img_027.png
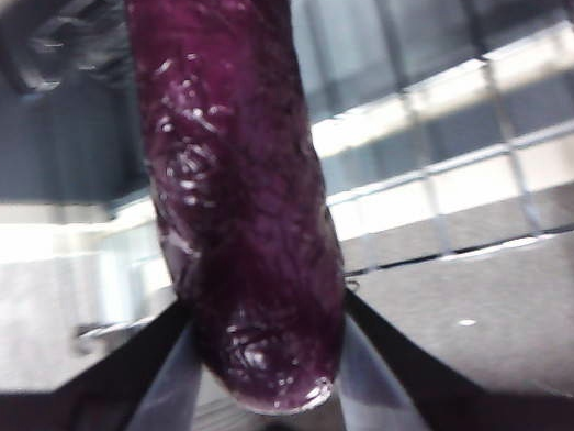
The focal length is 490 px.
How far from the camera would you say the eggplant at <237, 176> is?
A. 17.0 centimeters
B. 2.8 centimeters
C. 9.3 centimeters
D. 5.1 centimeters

C

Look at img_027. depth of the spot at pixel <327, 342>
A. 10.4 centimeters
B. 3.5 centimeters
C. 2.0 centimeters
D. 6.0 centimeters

A

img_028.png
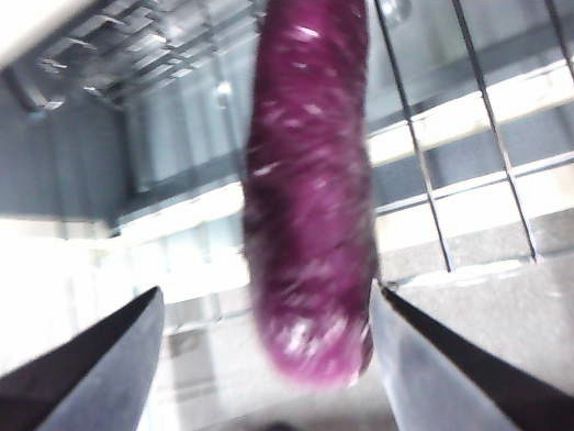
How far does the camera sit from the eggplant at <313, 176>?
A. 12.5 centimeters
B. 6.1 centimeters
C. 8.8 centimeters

A

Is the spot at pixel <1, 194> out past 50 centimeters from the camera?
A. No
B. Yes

A

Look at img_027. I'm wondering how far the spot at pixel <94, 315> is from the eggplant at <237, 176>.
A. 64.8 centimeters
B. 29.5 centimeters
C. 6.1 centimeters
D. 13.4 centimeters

B

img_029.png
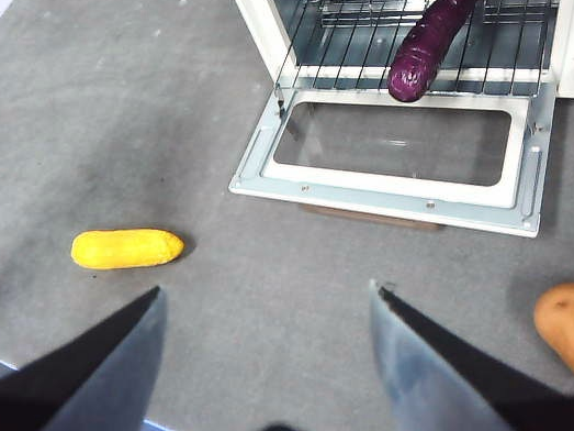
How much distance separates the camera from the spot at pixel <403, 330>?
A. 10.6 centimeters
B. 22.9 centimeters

A

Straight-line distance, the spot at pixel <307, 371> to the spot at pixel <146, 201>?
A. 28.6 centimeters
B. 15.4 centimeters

A

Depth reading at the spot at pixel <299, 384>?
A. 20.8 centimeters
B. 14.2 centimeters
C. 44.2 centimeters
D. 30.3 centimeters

C

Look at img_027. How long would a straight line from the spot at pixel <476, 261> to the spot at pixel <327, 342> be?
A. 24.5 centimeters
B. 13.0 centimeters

B

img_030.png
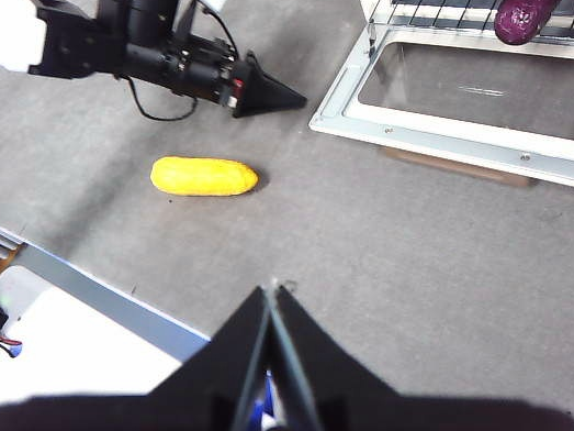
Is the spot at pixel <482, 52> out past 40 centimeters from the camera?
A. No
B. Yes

B

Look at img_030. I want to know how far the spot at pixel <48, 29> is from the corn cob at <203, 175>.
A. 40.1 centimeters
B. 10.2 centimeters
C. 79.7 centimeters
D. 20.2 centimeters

D

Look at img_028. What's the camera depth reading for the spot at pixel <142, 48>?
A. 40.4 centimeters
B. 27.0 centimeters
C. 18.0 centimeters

B

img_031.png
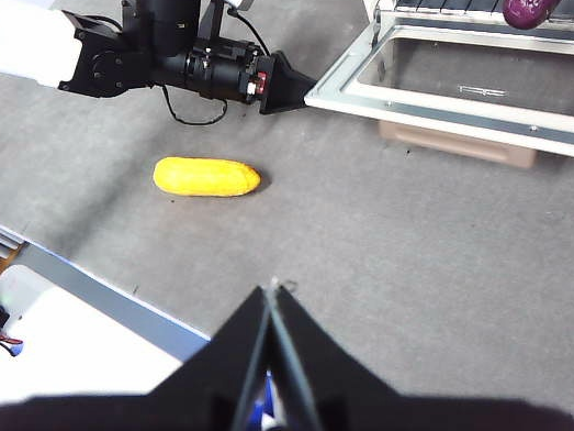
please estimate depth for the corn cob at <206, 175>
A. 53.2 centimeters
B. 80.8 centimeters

A

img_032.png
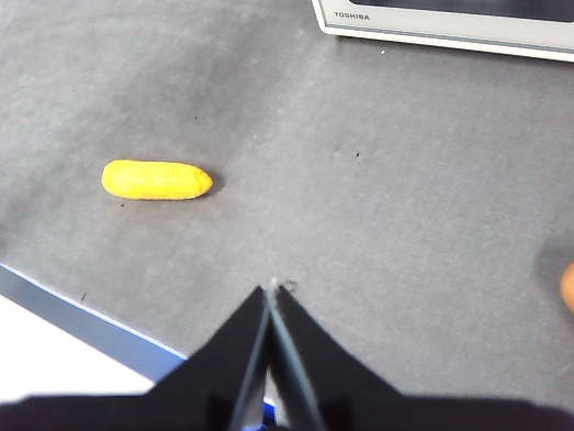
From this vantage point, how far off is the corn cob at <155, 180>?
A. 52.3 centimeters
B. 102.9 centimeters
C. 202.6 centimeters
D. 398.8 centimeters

A

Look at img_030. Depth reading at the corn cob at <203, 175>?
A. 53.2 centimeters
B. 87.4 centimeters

A

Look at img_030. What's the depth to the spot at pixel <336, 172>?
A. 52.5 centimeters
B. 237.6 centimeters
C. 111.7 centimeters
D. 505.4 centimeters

A

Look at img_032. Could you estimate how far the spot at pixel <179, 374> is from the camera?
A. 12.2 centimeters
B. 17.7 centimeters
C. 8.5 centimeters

C

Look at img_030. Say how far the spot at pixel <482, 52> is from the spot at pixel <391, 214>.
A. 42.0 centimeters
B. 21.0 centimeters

B

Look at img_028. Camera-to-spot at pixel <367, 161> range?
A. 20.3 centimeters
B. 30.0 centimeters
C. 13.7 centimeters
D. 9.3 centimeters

C

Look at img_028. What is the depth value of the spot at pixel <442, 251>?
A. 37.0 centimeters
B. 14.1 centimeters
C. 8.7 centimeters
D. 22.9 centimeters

D

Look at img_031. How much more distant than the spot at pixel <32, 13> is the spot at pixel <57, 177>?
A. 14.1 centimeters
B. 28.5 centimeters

B

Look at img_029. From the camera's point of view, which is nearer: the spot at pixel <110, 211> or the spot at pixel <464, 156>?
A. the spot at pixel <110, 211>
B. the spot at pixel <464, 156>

B

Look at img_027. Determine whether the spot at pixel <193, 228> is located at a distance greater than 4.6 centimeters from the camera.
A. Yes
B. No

A

